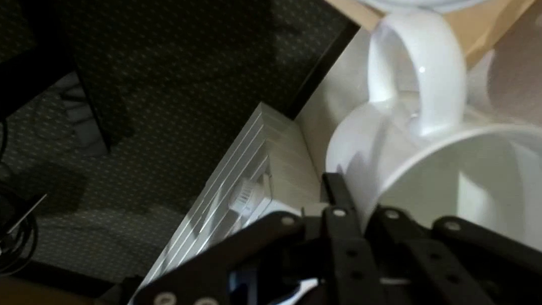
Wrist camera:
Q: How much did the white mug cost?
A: The photo can't tell us what the mug cost.
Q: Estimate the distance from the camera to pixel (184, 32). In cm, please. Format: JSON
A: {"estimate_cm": 108.8}
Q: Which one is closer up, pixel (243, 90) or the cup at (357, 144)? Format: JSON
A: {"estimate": "cup at (357, 144)"}
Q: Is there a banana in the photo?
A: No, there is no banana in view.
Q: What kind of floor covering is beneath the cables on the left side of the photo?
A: The cables are on a dark, speckled carpet.
